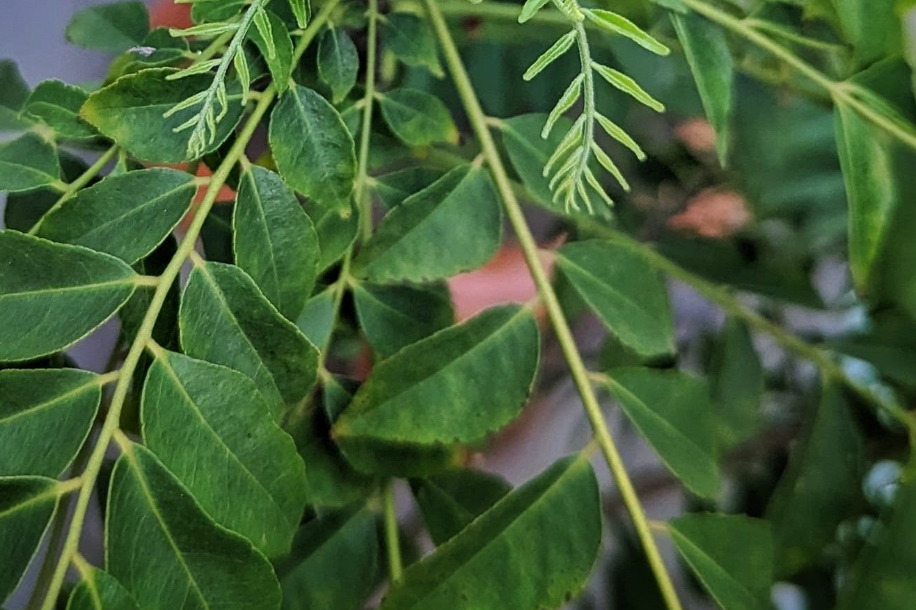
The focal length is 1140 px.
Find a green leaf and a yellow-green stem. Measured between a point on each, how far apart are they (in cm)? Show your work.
Green leaf: at (8, 298), depth ≈ 19.7 cm
Yellow-green stem: at (392, 531), depth ≈ 23.1 cm
Offset across the image ≈ 8.2 cm
Depth offset = 23.1 − 19.7 = 3.4 cm
Distance = √(offset across the image² + depth offset²) = √(8.2² + 3.4²) = 8.9 cm
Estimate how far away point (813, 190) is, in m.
0.331
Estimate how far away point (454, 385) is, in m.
0.216
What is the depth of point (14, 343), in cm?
19.4
